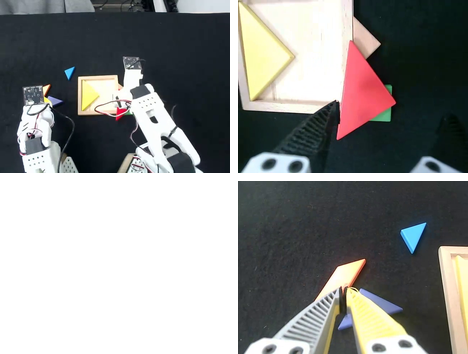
Q1. What's the depth to the large red triangle at (362, 94)? Reply in plain English.
A1. I'd estimate 154 mm.

Q2. how far apart the green square at (383, 114) and the large red triangle at (362, 94)
Reply in plain English.
A2. roughly 30 mm

Q3. Need the farther of the point at (301, 72) and the point at (409, 23) from the camera. Reply in plain English.
A3. the point at (301, 72)

Q4. what is distance between the point at (309, 58) and the point at (318, 74)
Reply in plain English.
A4. I'd say 17 mm.

Q5. How far away does the green square at (383, 114) sit from the point where this was shot? Reply in plain English.
A5. Roughly 159 mm from the viewpoint.

